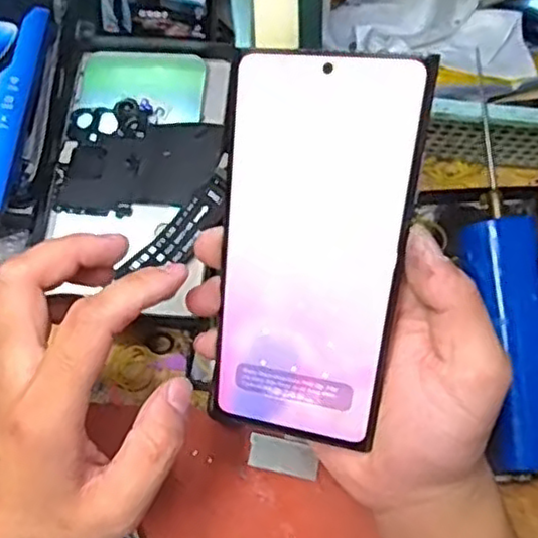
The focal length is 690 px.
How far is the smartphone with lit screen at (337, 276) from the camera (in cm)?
29.2
